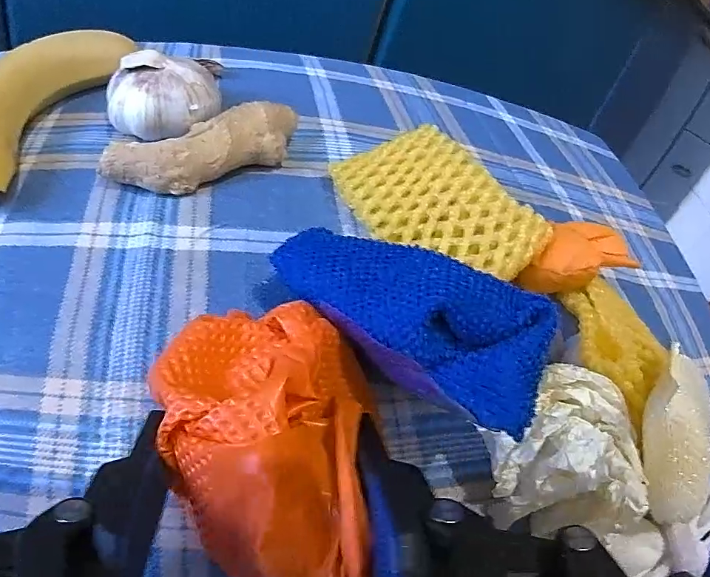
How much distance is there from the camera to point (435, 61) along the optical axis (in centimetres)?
50.1

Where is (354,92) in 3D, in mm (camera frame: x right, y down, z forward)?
(4, -123, 270)

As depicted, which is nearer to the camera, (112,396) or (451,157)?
(112,396)

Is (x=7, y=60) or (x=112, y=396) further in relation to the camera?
(x=7, y=60)

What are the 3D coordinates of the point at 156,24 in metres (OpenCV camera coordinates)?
(-0.171, -0.250, 0.344)

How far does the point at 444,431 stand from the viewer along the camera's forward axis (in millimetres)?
148

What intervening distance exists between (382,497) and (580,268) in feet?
0.429

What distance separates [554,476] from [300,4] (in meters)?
0.440

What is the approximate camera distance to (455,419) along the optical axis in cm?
15.2

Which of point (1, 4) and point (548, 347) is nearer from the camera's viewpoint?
point (548, 347)

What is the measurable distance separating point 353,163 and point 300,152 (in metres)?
0.034

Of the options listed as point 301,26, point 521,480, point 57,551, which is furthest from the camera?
point 301,26

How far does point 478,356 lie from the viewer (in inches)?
4.12

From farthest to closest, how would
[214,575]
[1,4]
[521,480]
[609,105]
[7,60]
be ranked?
[609,105]
[1,4]
[7,60]
[521,480]
[214,575]

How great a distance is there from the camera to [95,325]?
130 mm

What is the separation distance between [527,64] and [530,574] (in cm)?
63.4

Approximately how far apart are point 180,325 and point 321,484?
0.079 m

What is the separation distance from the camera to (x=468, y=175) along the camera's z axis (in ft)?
0.595

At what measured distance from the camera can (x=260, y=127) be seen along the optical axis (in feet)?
0.614

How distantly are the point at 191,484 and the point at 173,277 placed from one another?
84 mm

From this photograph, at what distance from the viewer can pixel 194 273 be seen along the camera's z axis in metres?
0.154

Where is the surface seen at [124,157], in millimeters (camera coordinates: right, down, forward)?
(-89, -54, 160)

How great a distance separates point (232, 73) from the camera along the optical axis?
24.6 cm
